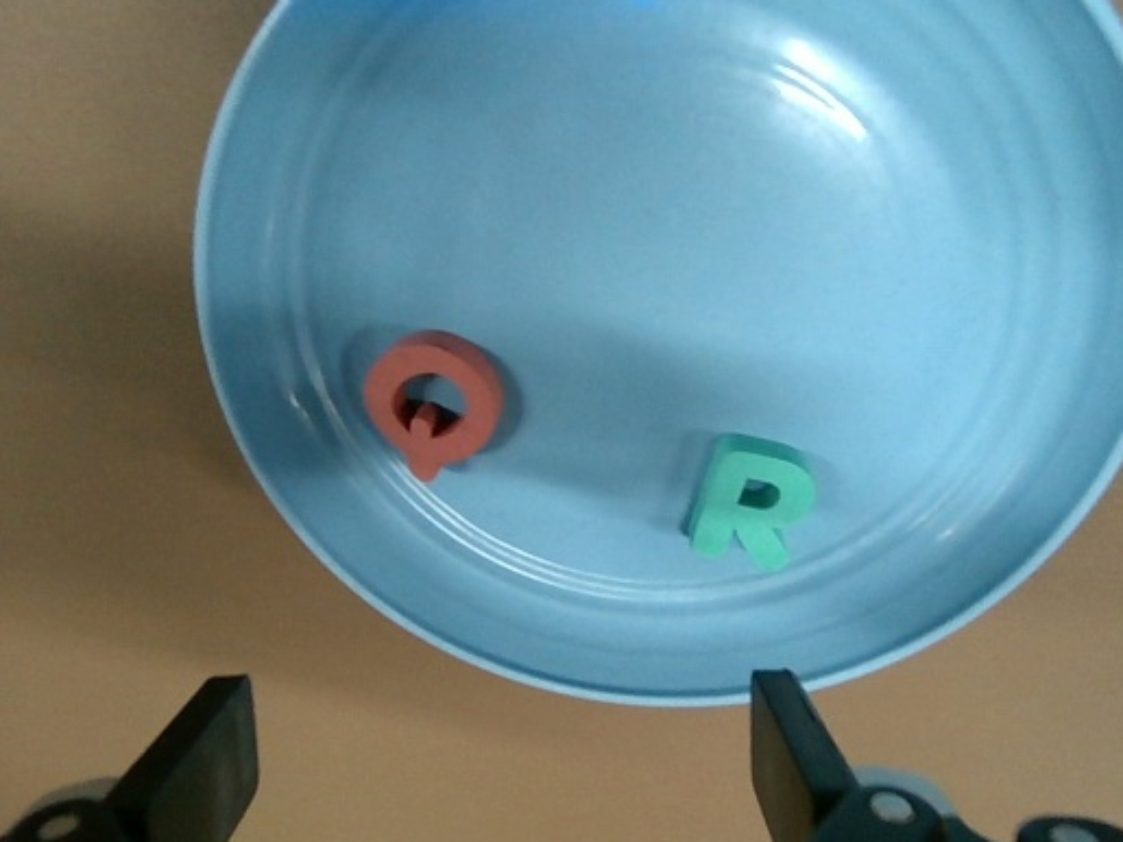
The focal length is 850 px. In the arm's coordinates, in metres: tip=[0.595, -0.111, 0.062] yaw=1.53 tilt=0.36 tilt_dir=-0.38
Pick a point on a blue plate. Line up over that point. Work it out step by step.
Blue plate: pixel (777, 145)
Going straight down, the gripper lands at: (545, 504)
Offset right in the image ~ 0.050 m
Offset up in the image ~ 0.092 m
Image right, in the arm's axes = (cos(yaw), sin(yaw)) = (cos(1.53), sin(1.53)) = (0.041, 0.999)
Image up, in the arm's axes = (-sin(yaw), cos(yaw)) = (-0.999, 0.041)
Move = offset right * image right + offset up * image up = 0.050 * (0.041, 0.999) + 0.092 * (-0.999, 0.041) = (-0.090, 0.054) m
Goal = tip + move = (0.595, -0.111) + (-0.090, 0.054) = (0.505, -0.057) m
Distance to move = sqrt((-0.090)**2 + 0.054**2) = 0.105 m
Lined up before the move (within 0.02 m)? 0.105 >= 0.02, so no
